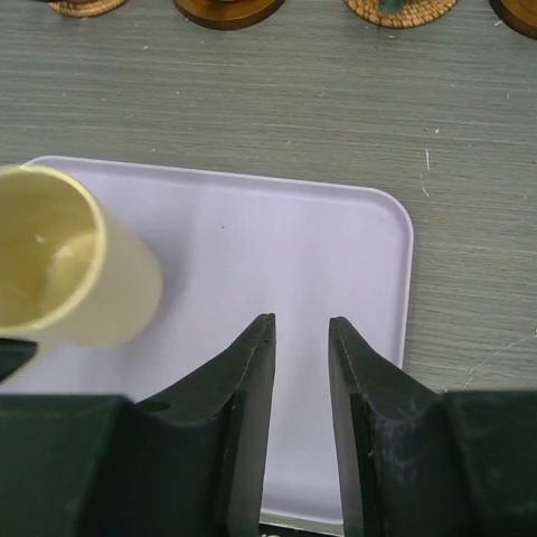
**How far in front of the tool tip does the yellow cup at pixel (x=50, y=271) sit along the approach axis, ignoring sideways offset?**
85mm forward.

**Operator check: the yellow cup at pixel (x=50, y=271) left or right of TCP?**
Left, that's it.

